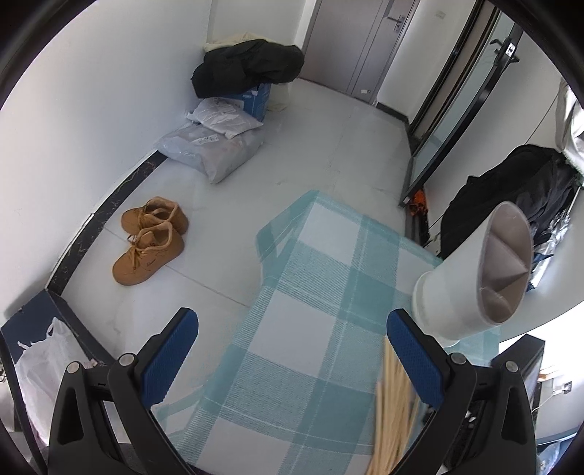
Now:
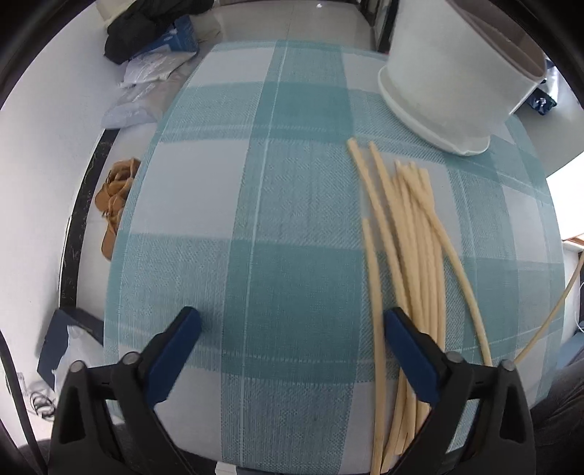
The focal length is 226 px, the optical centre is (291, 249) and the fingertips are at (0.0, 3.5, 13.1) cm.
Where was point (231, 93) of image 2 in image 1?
[329, 269]
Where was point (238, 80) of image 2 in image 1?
[334, 255]
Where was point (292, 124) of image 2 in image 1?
[361, 314]
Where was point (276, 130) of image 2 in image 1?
[351, 315]
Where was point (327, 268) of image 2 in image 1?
[358, 401]
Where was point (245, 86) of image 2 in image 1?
[338, 266]
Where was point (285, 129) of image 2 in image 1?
[356, 316]
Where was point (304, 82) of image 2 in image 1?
[373, 276]
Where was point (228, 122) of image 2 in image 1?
[325, 297]
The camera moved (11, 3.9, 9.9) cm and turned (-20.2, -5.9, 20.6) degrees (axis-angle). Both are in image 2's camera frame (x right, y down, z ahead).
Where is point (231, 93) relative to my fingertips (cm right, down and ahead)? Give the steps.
In image 1: (329, 269)
Lens distortion: too large to triangulate
Estimated depth: about 14.9 cm
Right of the camera: about -4.9 cm
Down from the camera: about -12.8 cm
Offset = (right, down, depth) - fingertips = (-4.9, -12.8, 14.9) - (0.0, 3.5, 13.1) = (-4.9, -16.3, 1.8) cm
Between the fingers? no
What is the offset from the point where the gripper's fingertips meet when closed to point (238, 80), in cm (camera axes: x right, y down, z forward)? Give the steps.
In image 1: (334, 255)
Lens distortion: too large to triangulate
Estimated depth: about 15.3 cm
Right of the camera: about -4.6 cm
Down from the camera: about -14.8 cm
Offset = (right, down, depth) - fingertips = (-4.6, -14.8, 15.3) - (0.0, 3.5, 13.1) = (-4.6, -18.3, 2.2) cm
Between the fingers? no
